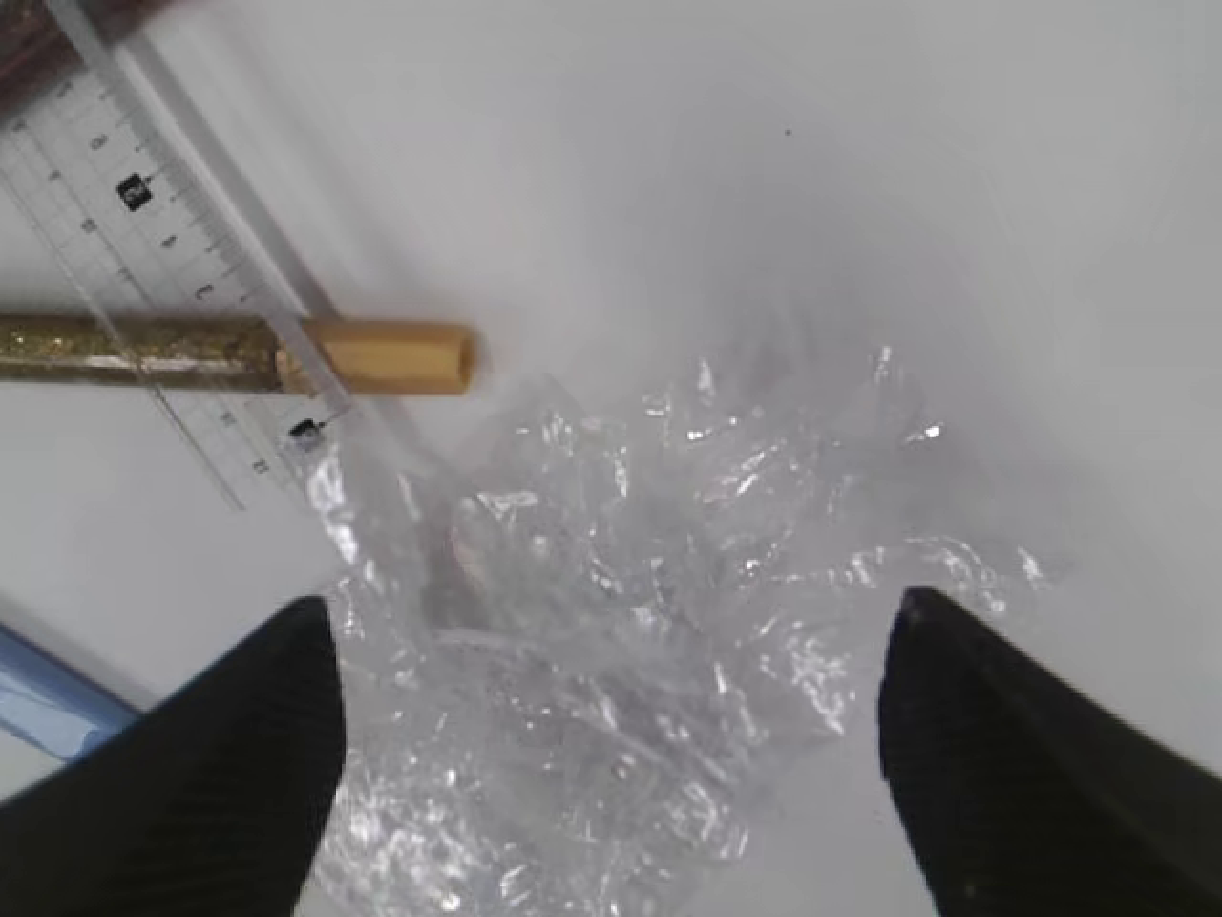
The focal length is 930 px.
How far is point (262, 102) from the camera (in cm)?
17.6
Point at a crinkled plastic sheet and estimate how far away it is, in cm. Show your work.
Pixel: (596, 625)
Endpoints: (600, 416), (718, 865)
Size in pixels = sqrt((718 - 600)**2 + (865 - 416)**2) = 464 px
Physical size ~ 9.8 cm
Distance from the camera = focal length * physical size / size in pixels = 930 * 9.8 / 464 = 19.6 cm
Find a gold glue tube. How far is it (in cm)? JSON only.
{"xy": [379, 358], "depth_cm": 17.2}
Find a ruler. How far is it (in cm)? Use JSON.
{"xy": [125, 214], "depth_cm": 17.1}
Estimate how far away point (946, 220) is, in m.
0.169
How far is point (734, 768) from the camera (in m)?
0.193
